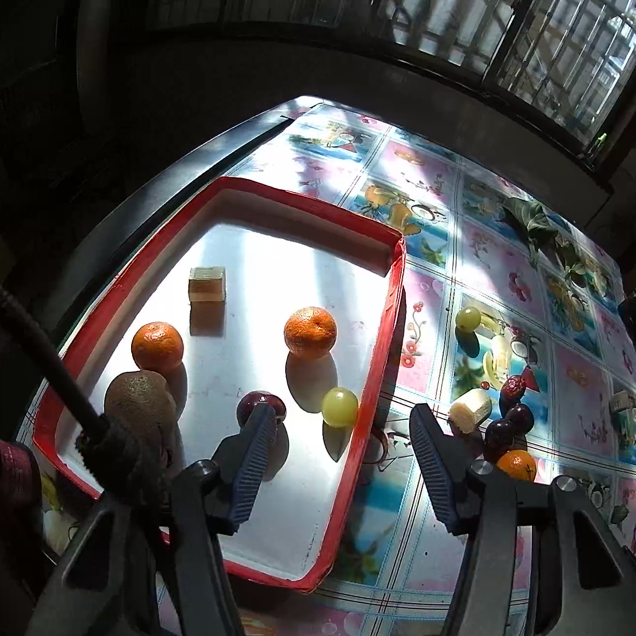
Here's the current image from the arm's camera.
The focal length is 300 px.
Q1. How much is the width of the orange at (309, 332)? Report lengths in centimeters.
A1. about 3.4cm

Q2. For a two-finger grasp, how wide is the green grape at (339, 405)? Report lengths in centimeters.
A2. about 2.2cm

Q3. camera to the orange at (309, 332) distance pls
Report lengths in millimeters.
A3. about 191mm

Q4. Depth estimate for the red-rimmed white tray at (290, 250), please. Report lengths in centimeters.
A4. about 26.5cm

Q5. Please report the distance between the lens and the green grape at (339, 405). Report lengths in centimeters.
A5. about 18.3cm

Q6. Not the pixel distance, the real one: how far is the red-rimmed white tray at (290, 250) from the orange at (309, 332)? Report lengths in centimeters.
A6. about 10.8cm

